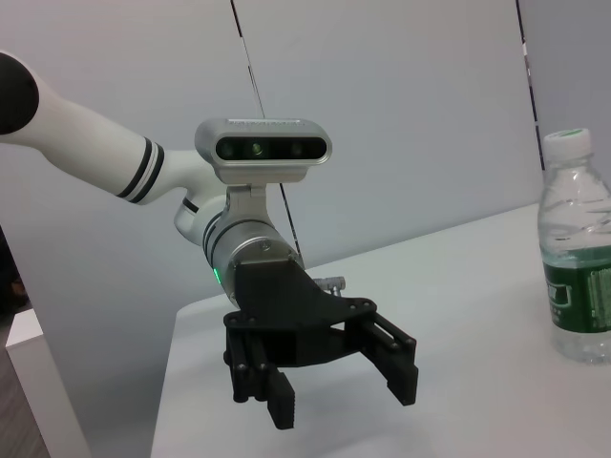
Question: What depth would a depth sensor at the camera report for pixel x=520, y=185?
Answer: 90.4 centimetres

Question: How far does pixel x=247, y=44 lie from the point of view of this shot?
Answer: 80.9 centimetres

Question: Could you check which is nearer to the camera, pixel x=390, y=367 or pixel x=200, y=269?
Answer: Pixel x=390, y=367

Question: How far is pixel x=228, y=108 to pixel x=520, y=185?
Answer: 46.2 centimetres

Question: Say whether pixel x=451, y=83 is located less than 100 centimetres from the camera that shot this.
Answer: Yes

Question: how far pixel x=247, y=44 from pixel x=390, y=367
Answer: 60.6 centimetres

Question: I need to know: is pixel x=228, y=108 over 40 centimetres from the camera?
Answer: Yes

Question: At what distance from the camera does pixel x=170, y=47 appear?
Answer: 79.7 centimetres

